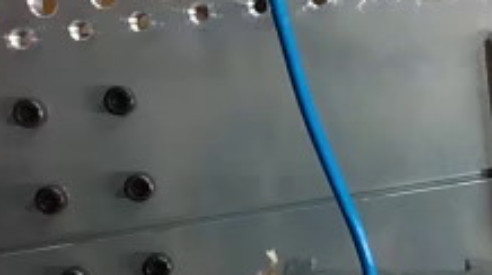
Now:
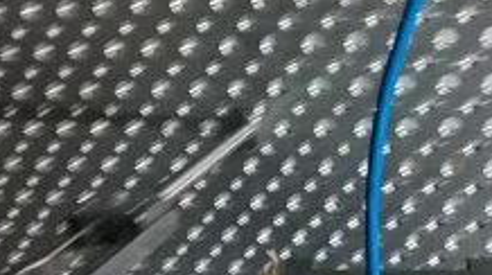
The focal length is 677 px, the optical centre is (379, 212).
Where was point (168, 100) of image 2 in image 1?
out of view
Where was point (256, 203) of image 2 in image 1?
out of view
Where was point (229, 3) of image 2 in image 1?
out of view
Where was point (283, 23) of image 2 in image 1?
out of view
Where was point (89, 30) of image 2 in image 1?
out of view
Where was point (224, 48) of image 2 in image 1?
out of view
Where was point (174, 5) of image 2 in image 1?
out of view
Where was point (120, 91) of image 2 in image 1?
out of view
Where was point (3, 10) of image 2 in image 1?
out of view
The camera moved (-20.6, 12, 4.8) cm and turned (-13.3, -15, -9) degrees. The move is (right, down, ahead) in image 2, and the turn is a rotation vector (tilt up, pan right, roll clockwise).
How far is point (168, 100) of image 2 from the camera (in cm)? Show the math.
Match in image 1: out of view, so can't triangulate
Depth ≈ 33.5 cm
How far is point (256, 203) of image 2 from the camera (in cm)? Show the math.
Match in image 1: out of view, so can't triangulate
Depth ≈ 35.2 cm
